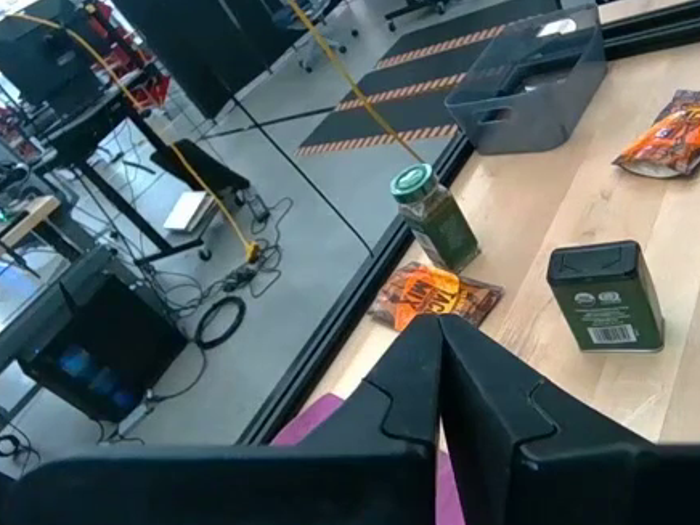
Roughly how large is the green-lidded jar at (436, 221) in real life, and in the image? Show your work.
Real size ≈ 11.4 cm
Endpoints: (405, 169), (463, 267)
Size in the image = √((463 - 405)² + (267 - 169)²) = 114 px
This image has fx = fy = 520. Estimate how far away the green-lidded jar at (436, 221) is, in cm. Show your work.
Depth = focal length · real size / size in the image = 520 · 11.4 / 114 = 52.0 cm
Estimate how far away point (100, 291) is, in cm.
224.8
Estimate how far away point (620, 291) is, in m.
0.33
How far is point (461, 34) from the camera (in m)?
3.71
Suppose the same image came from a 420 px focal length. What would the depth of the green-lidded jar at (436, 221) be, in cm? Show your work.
Depth = focal length · real size / size in the image = 420 · 11.4 / 114 = 42.0 cm
